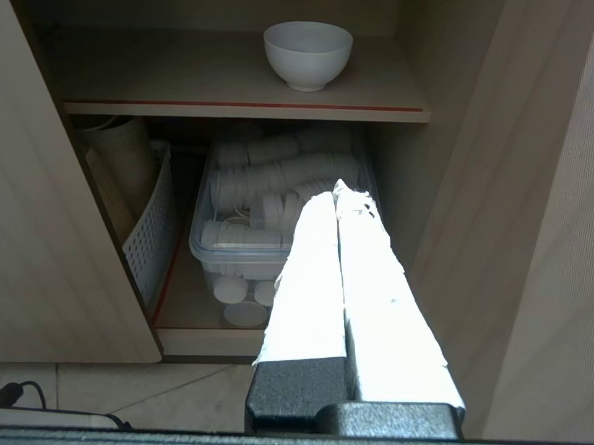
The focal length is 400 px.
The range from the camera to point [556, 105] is 11 inches.
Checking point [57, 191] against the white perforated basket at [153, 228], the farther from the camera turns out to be the white perforated basket at [153, 228].
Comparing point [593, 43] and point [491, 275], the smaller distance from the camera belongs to point [593, 43].
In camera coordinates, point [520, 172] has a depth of 13 inches.
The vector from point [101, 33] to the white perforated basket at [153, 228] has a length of 13 inches.
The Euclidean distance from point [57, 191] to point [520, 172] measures 18 inches.
